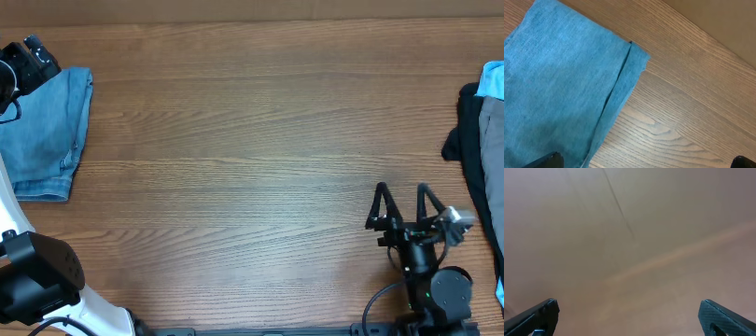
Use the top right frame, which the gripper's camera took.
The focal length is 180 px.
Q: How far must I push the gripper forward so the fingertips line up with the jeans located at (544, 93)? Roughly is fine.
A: Looking down the gripper's axis, the fingertips are behind the jeans located at (544, 93) by 0.19m.
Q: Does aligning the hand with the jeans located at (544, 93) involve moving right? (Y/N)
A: N
